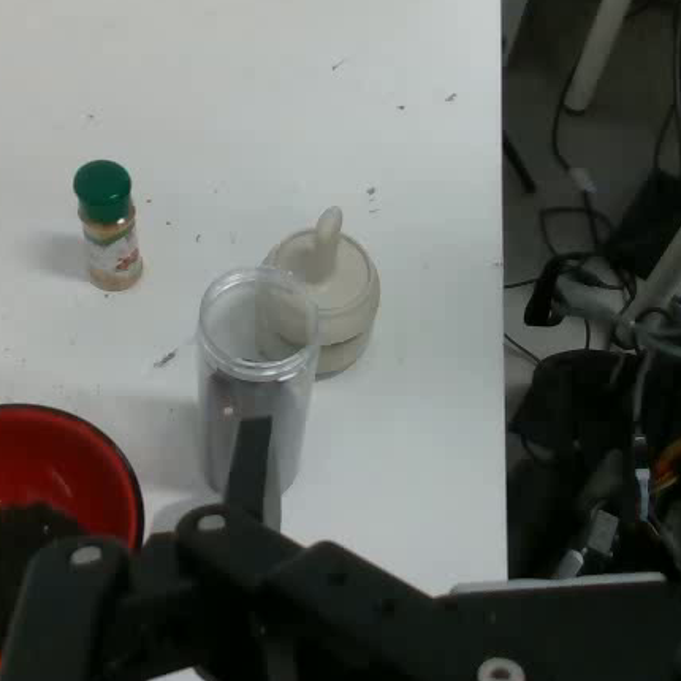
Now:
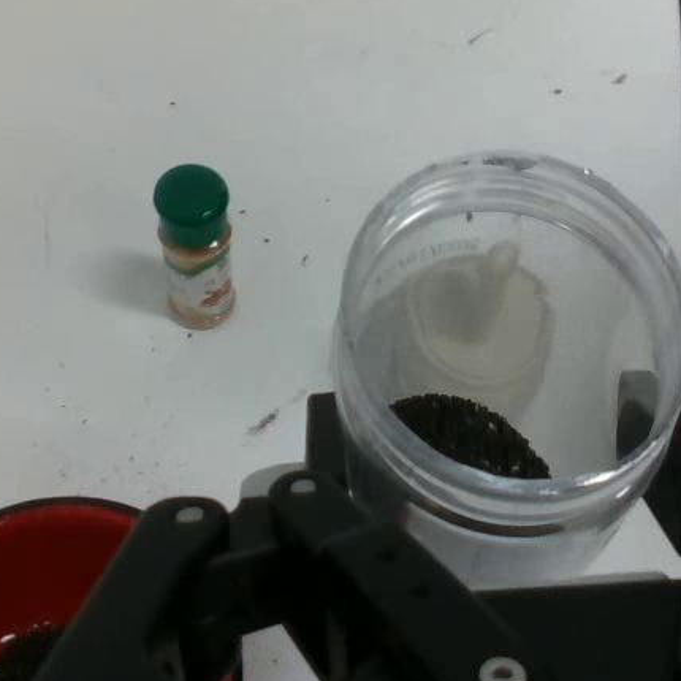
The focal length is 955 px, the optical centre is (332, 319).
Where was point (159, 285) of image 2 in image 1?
[82, 257]
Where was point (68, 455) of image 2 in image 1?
[11, 385]
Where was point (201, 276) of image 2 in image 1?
[113, 246]
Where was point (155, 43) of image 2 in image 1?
[78, 68]
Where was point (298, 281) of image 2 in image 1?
[192, 253]
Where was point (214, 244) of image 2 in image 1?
[121, 221]
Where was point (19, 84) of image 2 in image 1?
out of view
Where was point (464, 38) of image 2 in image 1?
[329, 65]
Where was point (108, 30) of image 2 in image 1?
[38, 58]
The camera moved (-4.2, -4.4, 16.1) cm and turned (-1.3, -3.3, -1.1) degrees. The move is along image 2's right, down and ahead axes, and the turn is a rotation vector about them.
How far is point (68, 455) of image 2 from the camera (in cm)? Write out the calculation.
Same point in image 1: (11, 385)
Lens distortion: small
Without the rotation = (11, 385) rotated by (1.3, 3.3, 1.1) degrees = (71, 357)
Disparity in y = 357 − 455 = -98 px
Pixels from centre = 357 − 319 = 38 px
Depth = (focal length × move down − pixels from centre × move ahead) / disparity = (955 × (-4.4) − 38 × 16.1) / (-98) = (-4202 − 611.8) / (-98) = -4813.8 / (-98) = 49.1 cm
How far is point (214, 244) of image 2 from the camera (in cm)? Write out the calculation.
Same point in image 1: (121, 221)
Lens distortion: small
Without the rotation = (121, 221) rotated by (1.3, 3.3, 1.1) degrees = (180, 197)
Disparity in y = 197 − 244 = -47 px
Pixels from centre = 197 − 319 = -122 px
Depth = (focal length × move down − pixels from centre × move ahead) / disparity = (955 × (-4.4) − (-122) × 16.1) / (-47) = (-4202 − (-1964.2)) / (-47) = -2237.8 / (-47) = 47.6 cm
